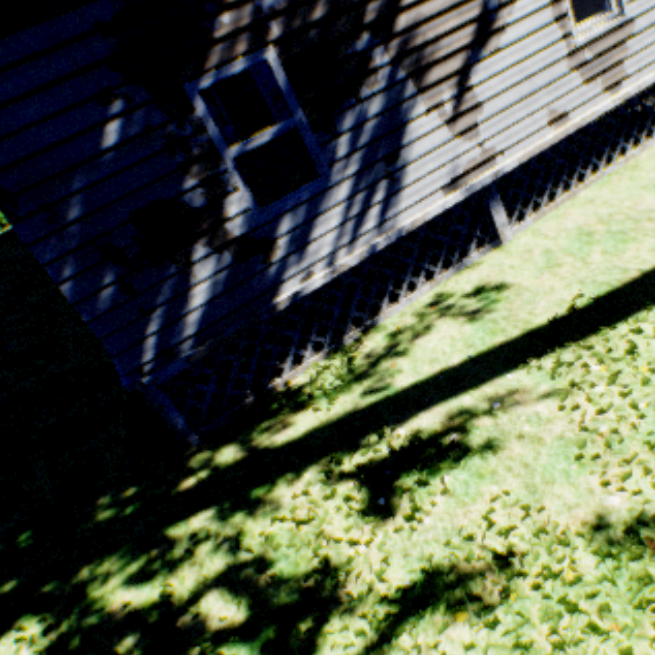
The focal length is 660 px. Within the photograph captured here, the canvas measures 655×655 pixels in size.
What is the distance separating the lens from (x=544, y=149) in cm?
907

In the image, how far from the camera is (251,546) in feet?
21.0

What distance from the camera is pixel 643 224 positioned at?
7.97 meters

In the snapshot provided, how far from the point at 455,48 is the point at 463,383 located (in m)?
4.20

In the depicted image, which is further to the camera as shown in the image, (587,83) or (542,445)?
(587,83)

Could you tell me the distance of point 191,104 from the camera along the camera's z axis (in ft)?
23.7

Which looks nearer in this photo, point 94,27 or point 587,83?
point 94,27

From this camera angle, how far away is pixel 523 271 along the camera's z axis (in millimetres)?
8333

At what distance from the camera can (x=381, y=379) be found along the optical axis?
7748 mm

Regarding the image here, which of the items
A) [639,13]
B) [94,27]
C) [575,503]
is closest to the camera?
[575,503]

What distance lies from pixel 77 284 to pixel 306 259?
2443 millimetres

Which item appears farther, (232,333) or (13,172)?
(232,333)

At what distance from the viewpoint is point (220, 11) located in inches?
279

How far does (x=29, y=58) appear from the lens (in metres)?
6.66

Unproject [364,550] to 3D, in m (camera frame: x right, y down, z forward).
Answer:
(0.35, 1.91, 5.65)

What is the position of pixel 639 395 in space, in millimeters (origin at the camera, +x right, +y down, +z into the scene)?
(2839, 623, 5581)

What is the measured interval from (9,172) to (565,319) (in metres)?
5.71

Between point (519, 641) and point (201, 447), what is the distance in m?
4.94

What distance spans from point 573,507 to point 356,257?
433cm

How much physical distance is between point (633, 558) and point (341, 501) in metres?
2.81

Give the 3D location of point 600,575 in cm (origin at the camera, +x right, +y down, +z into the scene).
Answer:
(190, 173, 430)

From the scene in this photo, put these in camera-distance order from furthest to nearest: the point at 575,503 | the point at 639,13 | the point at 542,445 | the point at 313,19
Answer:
the point at 639,13, the point at 313,19, the point at 542,445, the point at 575,503

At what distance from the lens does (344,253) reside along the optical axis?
833cm
